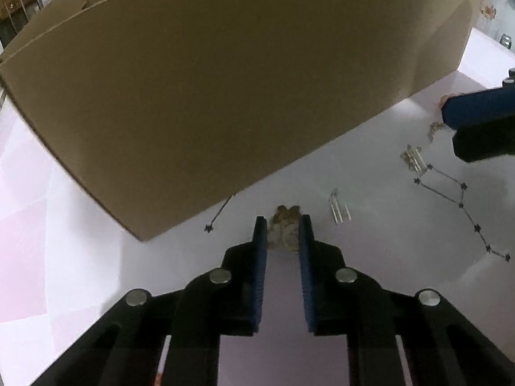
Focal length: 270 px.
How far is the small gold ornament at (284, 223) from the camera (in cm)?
13.8
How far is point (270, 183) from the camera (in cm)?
14.8
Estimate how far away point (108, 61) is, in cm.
6.2
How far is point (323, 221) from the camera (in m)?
0.13
